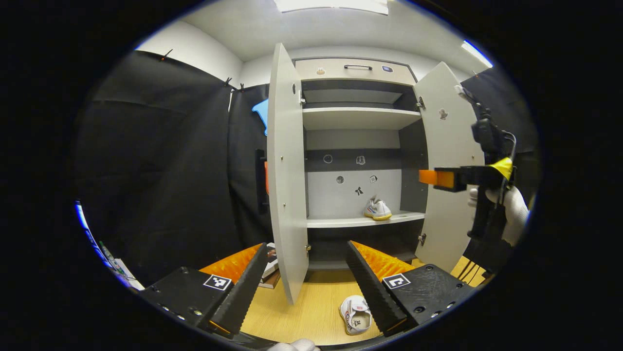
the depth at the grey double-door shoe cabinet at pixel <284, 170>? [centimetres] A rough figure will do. Depth: 27 centimetres.
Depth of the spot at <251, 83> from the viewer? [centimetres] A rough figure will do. The spot at <251, 83> sits about 114 centimetres away.
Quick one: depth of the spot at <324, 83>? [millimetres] It's 484 millimetres away.
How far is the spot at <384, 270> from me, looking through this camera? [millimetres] 87 millimetres.
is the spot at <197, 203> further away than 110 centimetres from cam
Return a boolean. false
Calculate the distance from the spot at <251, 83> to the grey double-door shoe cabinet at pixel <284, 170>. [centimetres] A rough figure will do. ~143 centimetres
